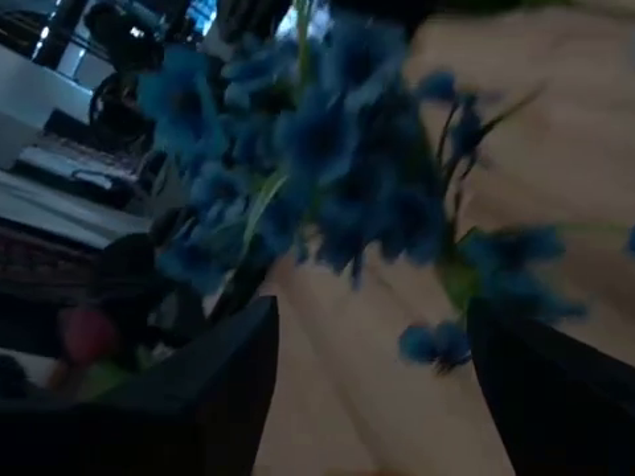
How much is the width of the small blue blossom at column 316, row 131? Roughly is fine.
That'd be about 3 cm.
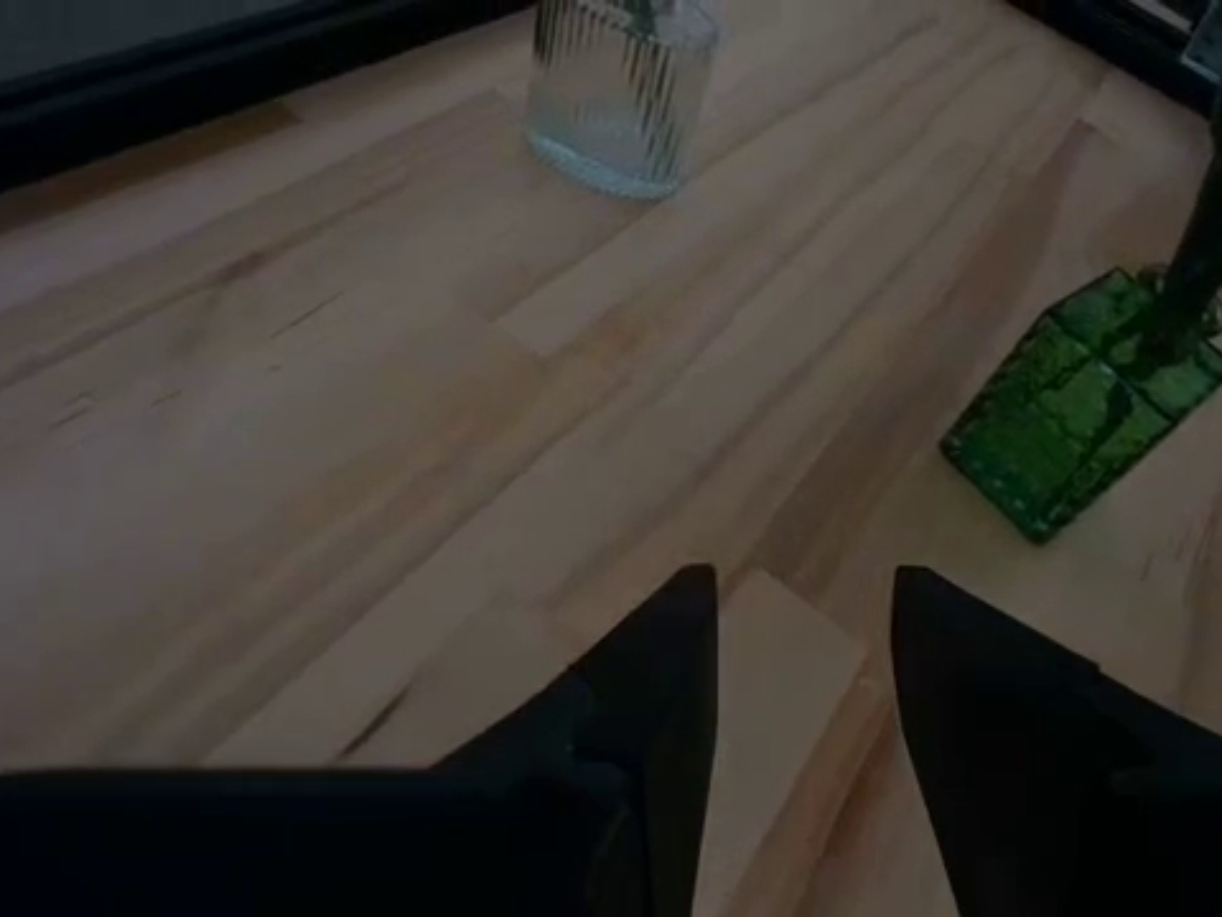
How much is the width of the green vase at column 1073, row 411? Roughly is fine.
That'd be about 5 cm.
